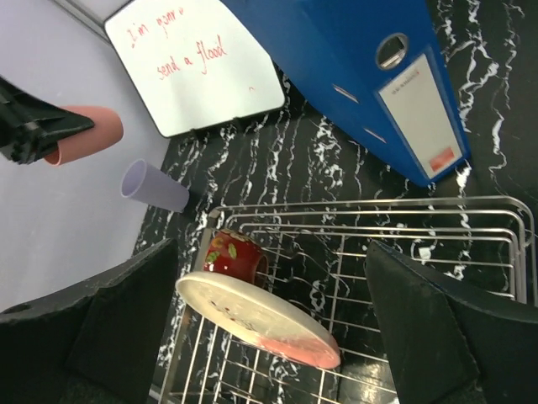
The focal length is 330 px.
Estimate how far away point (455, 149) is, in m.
0.397
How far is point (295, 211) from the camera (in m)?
0.558
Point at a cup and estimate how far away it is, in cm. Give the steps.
Pixel: (145, 184)
Opposite edges: (124, 175), (189, 194)
Span in the image = sqrt((189 - 124)^2 + (194 - 175)^2) = 68 px
True span ≈ 14.2 cm
Depth = focal length * true span / span in the image = 330 * 14.2 / 68 = 68.9 cm
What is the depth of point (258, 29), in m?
0.410
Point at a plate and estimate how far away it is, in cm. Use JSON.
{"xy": [244, 309], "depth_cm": 37.1}
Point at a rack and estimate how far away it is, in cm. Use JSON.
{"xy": [477, 240], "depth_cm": 38.2}
